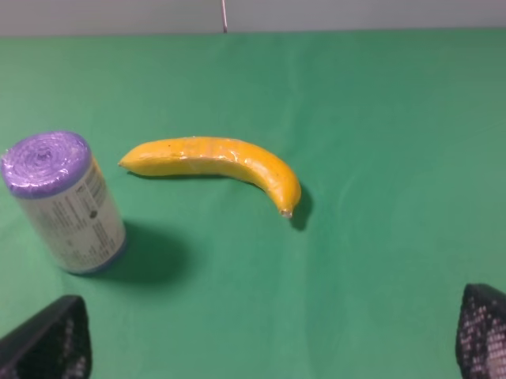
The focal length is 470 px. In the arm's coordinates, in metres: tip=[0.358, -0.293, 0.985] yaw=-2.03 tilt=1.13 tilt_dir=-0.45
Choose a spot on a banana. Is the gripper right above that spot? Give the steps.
Banana: at (217, 162)
Spot straight below the gripper: below the picture
Error right in the picture ≈ -0.040 m
Error up in the picture ≈ 0.270 m
Picture right, in the arm's axes = (cos(yaw), sin(yaw)) = (cos(-2.03), sin(-2.03)) = (-0.443, -0.896)
Picture up, in the arm's axes = (-sin(yaw), cos(yaw)) = (0.896, -0.443)
Move = error right × picture right + error up × picture up = -0.040 × (-0.443, -0.896) + 0.270 × (0.896, -0.443) = (0.260, -0.084) m
Goal = tip + move = (0.358, -0.293) + (0.260, -0.084) = (0.618, -0.377) m
Length of the move = √(0.260² + (-0.084)²) = 0.273 m
Lined up (within 0.02 m)? 0.273 ≥ 0.02, so no
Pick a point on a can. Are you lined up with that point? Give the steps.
Can: at (64, 201)
Spot straight below the gripper: below the picture
Error right in the picture ≈ -0.139 m
Error up in the picture ≈ 0.167 m
Picture right, in the arm's axes = (cos(yaw), sin(yaw)) = (cos(-2.03), sin(-2.03)) = (-0.443, -0.896)
Picture up, in the arm's axes = (-sin(yaw), cos(yaw)) = (0.896, -0.443)
Move = error right × picture right + error up × picture up = -0.139 × (-0.443, -0.896) + 0.167 × (0.896, -0.443) = (0.211, 0.051) m
Goal = tip + move = (0.358, -0.293) + (0.211, 0.051) = (0.569, -0.242) m
Length of the move = √(0.211² + 0.051²) = 0.217 m
Lined up (within 0.02 m)? 0.217 ≥ 0.02, so no
